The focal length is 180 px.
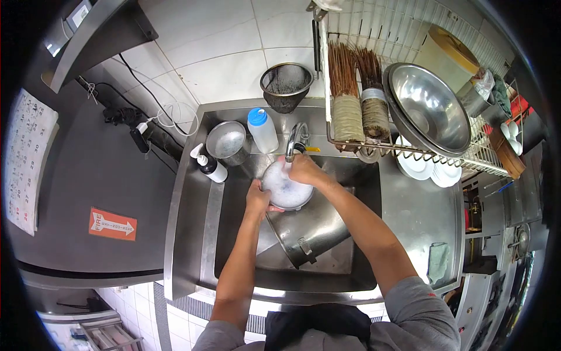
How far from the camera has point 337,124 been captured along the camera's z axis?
0.847ft

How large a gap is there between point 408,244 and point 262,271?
2.524ft

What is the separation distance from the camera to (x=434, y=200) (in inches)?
21.56

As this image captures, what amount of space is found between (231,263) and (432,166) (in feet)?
2.52

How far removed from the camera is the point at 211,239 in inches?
24.74

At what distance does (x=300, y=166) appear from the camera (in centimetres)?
43.9

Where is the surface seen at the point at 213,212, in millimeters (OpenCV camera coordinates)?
(-257, 114, 656)

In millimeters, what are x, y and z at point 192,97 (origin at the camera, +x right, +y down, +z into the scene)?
(-328, -323, 561)

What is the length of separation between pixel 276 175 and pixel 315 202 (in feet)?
0.70

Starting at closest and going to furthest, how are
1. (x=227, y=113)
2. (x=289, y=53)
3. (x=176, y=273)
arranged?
(x=289, y=53) < (x=176, y=273) < (x=227, y=113)

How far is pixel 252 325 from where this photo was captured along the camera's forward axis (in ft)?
3.68

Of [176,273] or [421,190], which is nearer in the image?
[176,273]

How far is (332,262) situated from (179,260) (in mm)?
754

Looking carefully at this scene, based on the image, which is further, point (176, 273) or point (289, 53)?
point (176, 273)

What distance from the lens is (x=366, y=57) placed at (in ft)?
0.87

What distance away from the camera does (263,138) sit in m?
0.61

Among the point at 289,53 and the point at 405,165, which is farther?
the point at 405,165

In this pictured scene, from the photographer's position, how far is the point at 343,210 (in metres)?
0.38

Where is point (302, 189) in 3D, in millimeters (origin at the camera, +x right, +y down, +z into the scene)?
(64, 18, 520)

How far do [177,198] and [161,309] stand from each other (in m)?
1.86

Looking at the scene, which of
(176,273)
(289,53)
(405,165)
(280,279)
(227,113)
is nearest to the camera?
(289,53)

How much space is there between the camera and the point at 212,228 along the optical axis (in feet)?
2.10

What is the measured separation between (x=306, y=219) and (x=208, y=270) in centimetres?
43.1
